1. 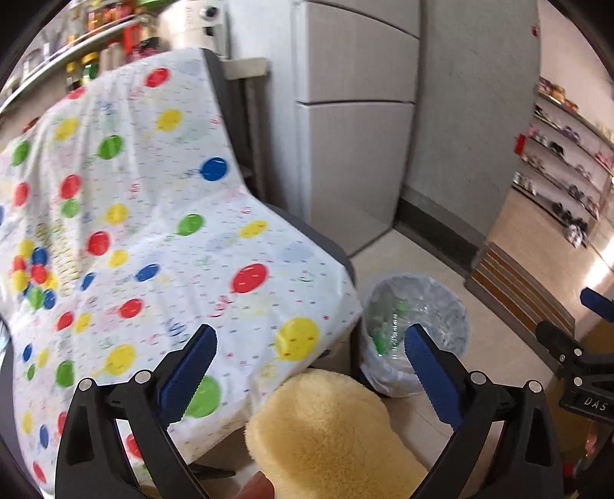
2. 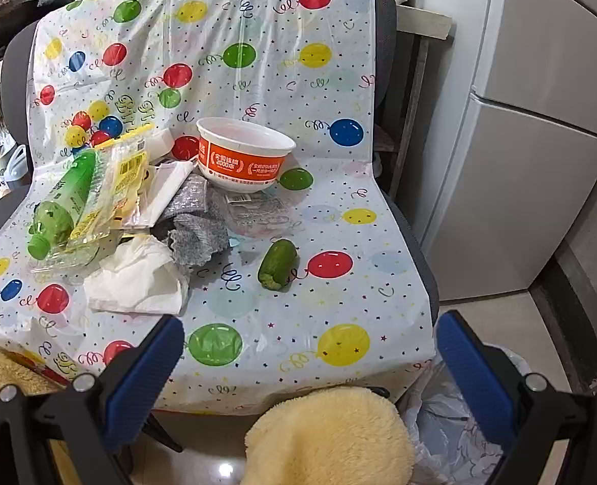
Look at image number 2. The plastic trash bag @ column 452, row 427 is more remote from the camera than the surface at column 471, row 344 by 36.6cm.
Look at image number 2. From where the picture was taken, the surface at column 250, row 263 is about 35.3cm away.
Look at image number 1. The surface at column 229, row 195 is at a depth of 42.8cm.
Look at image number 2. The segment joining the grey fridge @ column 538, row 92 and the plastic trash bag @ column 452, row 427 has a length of 64.0cm.
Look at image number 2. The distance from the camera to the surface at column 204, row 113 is 45.9cm.
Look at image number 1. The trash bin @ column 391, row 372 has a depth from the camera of 37.7cm.
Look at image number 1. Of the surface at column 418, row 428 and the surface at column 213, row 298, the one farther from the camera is the surface at column 418, row 428.
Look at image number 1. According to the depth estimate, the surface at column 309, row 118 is 45.5cm from the camera.
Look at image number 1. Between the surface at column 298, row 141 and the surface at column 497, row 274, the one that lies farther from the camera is the surface at column 497, row 274.
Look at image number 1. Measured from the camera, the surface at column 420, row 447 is 45.3cm away.
